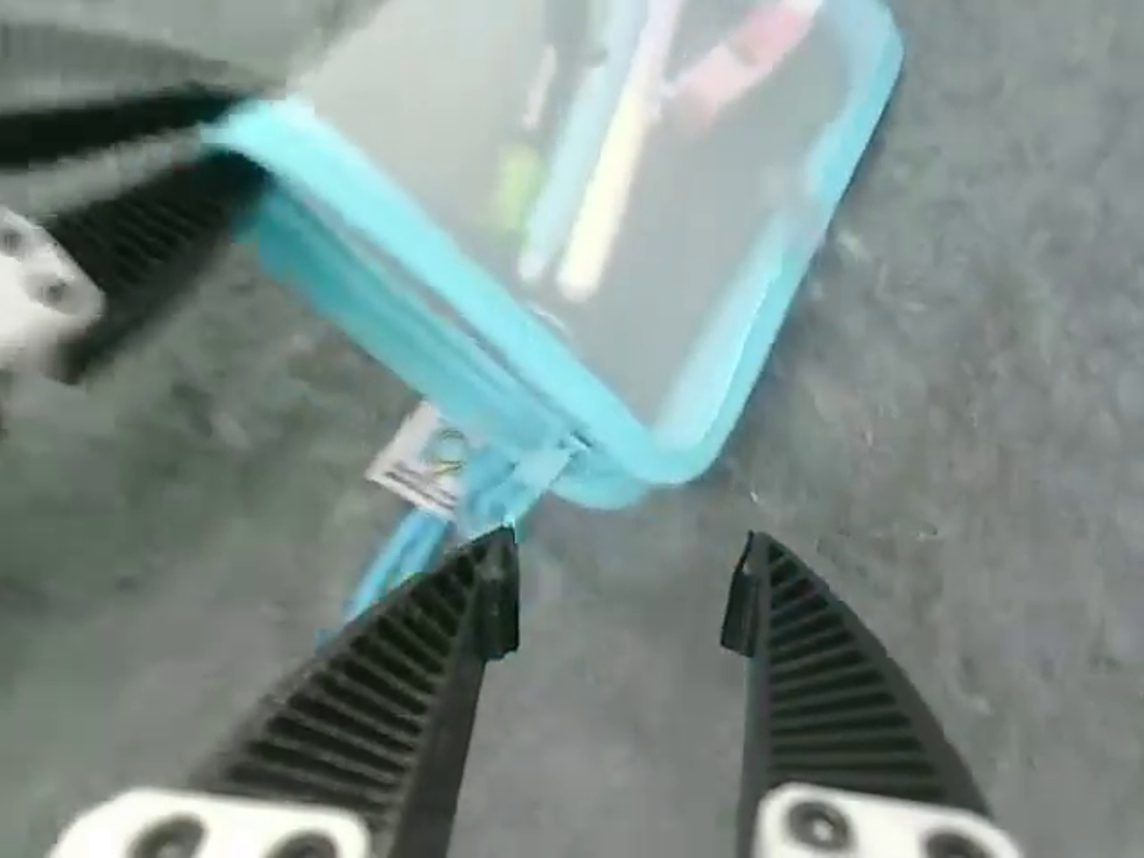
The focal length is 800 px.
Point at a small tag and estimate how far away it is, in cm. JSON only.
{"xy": [419, 465], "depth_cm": 24.6}
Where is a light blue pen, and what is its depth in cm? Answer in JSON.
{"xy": [538, 254], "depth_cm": 17.8}
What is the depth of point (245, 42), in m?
0.250
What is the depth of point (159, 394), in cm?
23.5
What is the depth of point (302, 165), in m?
0.152
